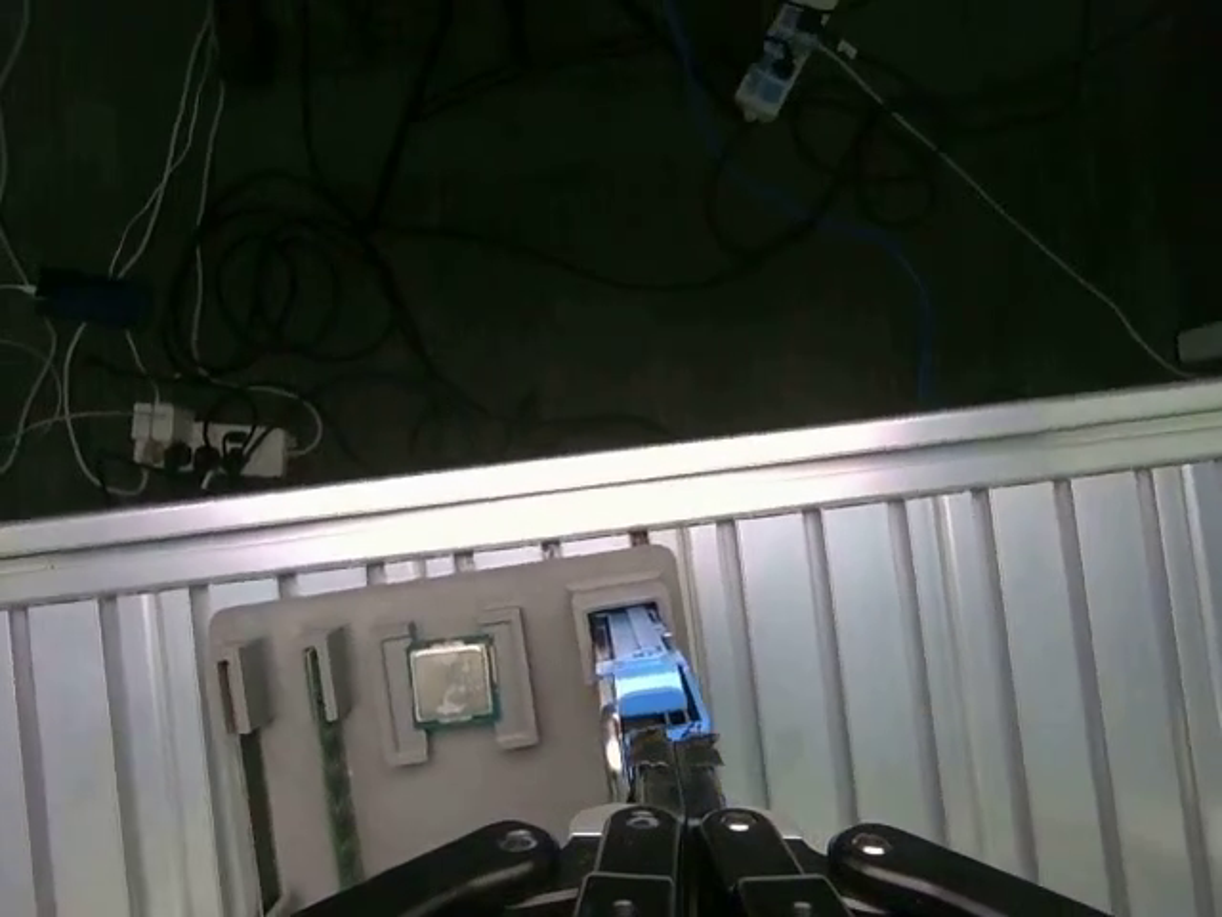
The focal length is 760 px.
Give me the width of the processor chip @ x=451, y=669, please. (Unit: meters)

~0.03 meters

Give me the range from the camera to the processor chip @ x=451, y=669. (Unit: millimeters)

~314 millimeters

